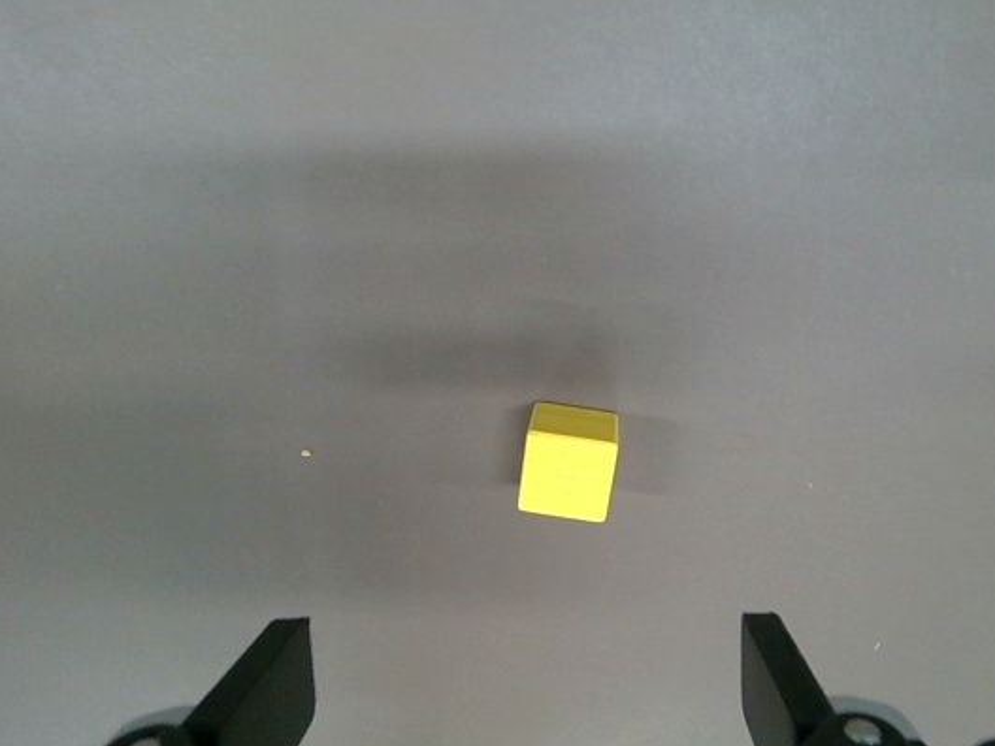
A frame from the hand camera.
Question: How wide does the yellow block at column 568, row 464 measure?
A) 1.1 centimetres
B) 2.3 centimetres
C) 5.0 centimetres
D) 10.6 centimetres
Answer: C)

